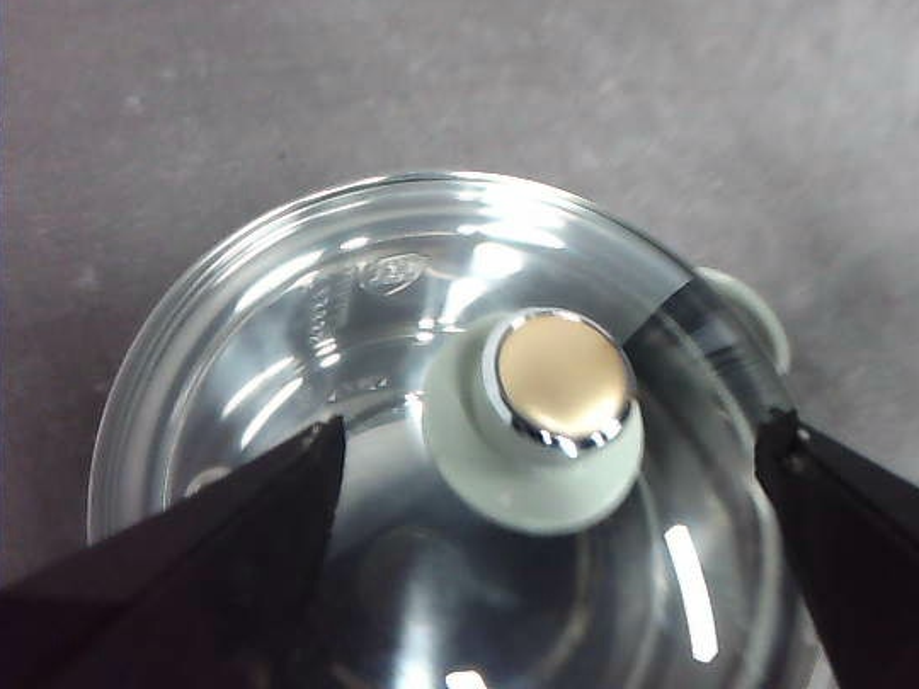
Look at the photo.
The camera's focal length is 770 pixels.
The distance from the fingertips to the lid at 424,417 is 107 mm.
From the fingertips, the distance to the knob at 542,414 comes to 78 mm.
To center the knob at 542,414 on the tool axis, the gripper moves 3 mm left and 36 mm down.
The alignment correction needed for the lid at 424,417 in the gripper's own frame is 39 mm left and 48 mm down.
